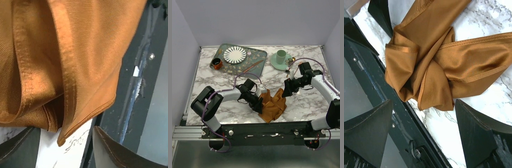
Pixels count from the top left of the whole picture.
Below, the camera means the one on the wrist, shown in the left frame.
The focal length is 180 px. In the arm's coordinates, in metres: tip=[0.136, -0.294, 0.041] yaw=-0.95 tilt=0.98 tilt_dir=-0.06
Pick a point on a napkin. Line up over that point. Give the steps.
Napkin: at (40, 55)
Where the gripper would land: (65, 130)
Error right in the picture ≈ -0.028 m
Error up in the picture ≈ 0.058 m
Picture right, in the arm's axes = (cos(yaw), sin(yaw)) = (cos(-0.95), sin(-0.95)) = (0.582, -0.813)
Picture up, in the arm's axes = (-sin(yaw), cos(yaw)) = (0.813, 0.582)
Move = error right × picture right + error up × picture up = -0.028 × (0.582, -0.813) + 0.058 × (0.813, 0.582) = (0.031, 0.057) m
Goal = tip + move = (0.136, -0.294) + (0.031, 0.057) = (0.167, -0.237) m
Length of the move = √(0.031² + 0.057²) = 0.065 m
Lined up before the move (within 0.02 m)? 0.065 ≥ 0.02, so no
